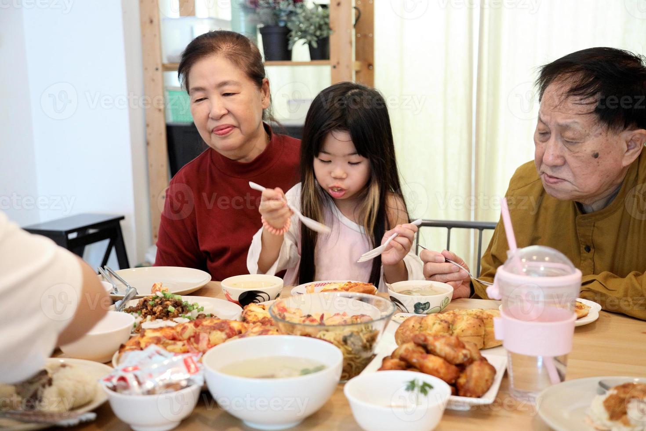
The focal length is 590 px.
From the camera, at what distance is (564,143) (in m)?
1.42

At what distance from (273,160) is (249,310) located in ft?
3.45

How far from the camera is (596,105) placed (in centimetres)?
138

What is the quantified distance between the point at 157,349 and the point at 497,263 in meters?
1.09

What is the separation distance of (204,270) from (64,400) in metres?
1.36

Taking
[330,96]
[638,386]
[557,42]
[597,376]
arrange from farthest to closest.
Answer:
[557,42], [330,96], [597,376], [638,386]

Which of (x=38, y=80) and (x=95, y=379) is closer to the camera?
(x=95, y=379)

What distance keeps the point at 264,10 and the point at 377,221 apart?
188 cm

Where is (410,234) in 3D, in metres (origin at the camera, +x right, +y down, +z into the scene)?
(0.21, 0.05, 1.43)

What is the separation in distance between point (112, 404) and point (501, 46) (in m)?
2.97

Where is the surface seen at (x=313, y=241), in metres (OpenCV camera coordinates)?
(-0.03, 0.08, 1.83)

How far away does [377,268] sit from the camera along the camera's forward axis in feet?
5.88

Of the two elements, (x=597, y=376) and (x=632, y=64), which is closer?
(x=597, y=376)

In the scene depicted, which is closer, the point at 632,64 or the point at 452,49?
the point at 632,64

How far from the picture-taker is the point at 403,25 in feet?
11.0

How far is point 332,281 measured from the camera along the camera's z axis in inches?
55.2

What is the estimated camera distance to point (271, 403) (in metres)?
0.77

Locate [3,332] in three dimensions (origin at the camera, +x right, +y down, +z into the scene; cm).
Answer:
(-36, 13, 66)

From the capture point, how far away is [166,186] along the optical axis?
11.7 ft

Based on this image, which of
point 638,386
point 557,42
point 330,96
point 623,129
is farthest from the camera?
point 557,42

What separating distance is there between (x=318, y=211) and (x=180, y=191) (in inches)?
22.8

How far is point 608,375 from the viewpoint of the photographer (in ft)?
3.16

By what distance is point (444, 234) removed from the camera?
11.5 feet
